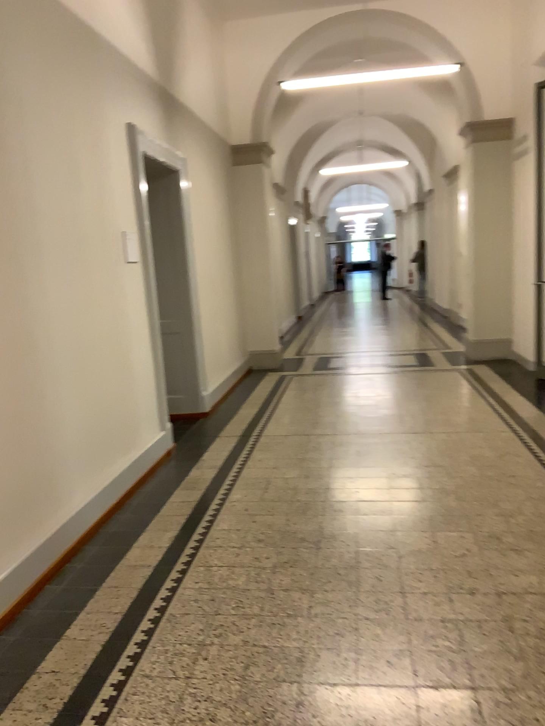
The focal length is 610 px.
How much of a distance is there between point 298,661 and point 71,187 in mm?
2729

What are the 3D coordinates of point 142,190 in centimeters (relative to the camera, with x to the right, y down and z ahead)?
(-100, -130, 463)

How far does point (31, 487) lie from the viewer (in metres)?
2.92

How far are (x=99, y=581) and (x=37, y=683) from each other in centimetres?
72

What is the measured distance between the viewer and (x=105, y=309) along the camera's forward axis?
387 cm

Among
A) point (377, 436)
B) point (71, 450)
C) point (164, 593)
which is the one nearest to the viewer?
point (164, 593)

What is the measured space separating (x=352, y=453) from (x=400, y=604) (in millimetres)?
1990

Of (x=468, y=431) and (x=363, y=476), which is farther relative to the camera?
(x=468, y=431)

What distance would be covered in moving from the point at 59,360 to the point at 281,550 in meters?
1.54

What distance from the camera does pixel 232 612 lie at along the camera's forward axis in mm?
2576

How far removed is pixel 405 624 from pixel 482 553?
0.73 metres

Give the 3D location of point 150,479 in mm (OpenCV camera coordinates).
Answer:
(-872, 840, 4309)

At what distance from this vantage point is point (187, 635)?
2438mm

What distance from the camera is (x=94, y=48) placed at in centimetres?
388

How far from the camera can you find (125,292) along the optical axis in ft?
13.8

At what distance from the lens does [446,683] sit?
82.3 inches

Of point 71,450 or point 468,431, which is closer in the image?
point 71,450

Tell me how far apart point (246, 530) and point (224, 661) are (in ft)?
3.61

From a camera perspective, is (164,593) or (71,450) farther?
(71,450)

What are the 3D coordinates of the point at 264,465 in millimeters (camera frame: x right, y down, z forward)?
(-70, 754, 4398)

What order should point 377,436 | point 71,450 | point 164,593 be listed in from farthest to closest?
1. point 377,436
2. point 71,450
3. point 164,593

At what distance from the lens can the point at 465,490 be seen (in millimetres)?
3727

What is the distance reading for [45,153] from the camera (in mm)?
3188
